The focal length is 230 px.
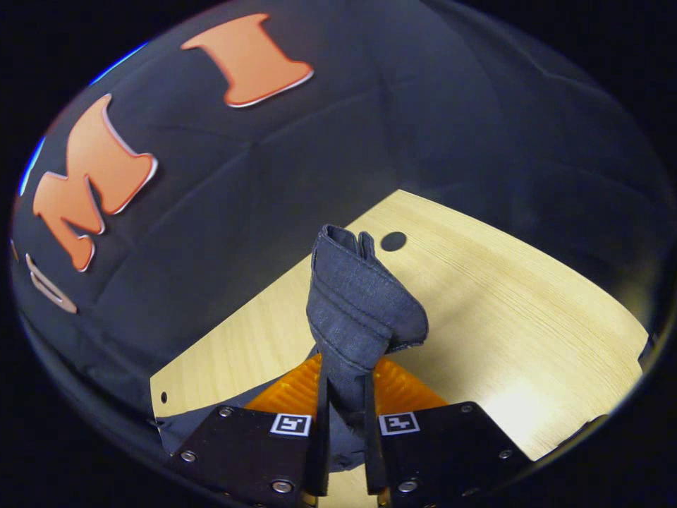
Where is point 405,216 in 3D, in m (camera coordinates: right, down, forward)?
(0.147, -0.093, 0.481)

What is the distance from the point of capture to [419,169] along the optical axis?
1.785 ft

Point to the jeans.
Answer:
(357, 303)

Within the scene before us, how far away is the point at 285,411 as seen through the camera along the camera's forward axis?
2.91 inches

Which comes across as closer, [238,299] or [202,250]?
[202,250]

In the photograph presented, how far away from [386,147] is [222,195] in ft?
1.192

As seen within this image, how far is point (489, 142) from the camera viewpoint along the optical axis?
436 millimetres

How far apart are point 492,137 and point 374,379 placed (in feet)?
2.159

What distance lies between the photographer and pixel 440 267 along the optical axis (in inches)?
13.54

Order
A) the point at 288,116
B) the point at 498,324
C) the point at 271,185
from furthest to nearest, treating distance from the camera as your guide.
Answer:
the point at 271,185 → the point at 288,116 → the point at 498,324

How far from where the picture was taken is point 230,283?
0.459m

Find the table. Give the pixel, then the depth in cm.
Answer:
(523,311), 22.3 cm

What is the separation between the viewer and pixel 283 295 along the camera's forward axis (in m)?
0.466

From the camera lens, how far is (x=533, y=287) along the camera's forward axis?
236 mm

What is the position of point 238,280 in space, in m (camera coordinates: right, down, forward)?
(-0.222, 0.065, 0.465)

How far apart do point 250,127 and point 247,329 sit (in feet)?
1.466

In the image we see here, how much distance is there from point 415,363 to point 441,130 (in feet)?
1.876

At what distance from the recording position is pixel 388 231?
0.470 m

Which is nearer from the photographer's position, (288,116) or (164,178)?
(164,178)
